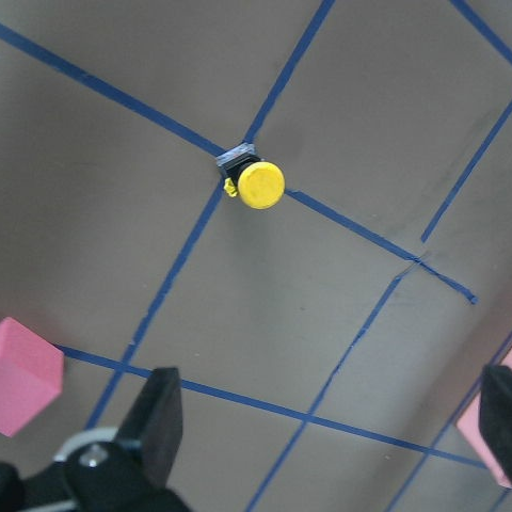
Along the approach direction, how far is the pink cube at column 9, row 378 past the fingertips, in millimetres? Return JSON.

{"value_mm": 221}

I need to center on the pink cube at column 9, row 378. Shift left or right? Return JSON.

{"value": "left"}

